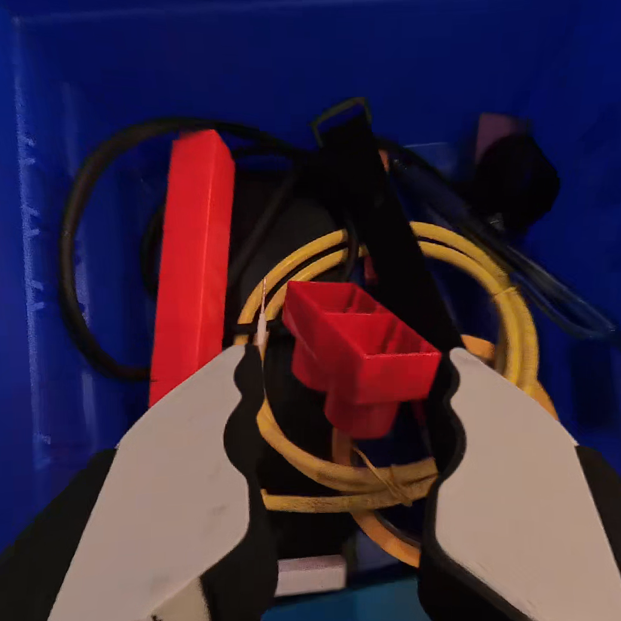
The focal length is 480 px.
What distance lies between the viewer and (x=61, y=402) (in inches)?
6.11

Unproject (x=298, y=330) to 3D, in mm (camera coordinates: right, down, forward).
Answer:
(-3, 10, 183)

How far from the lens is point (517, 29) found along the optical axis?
0.632 ft

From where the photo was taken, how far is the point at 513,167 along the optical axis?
20.4 centimetres

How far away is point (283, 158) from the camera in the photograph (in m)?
0.236

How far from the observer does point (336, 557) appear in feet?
0.613

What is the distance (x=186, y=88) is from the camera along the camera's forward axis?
0.682 ft

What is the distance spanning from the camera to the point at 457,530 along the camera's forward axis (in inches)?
2.69

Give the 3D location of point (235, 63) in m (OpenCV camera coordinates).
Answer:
(-0.025, -0.088, 0.198)

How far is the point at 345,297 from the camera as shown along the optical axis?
19.7cm

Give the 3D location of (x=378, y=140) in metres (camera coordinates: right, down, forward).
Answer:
(0.033, -0.074, 0.232)

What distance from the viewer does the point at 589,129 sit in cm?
18.6
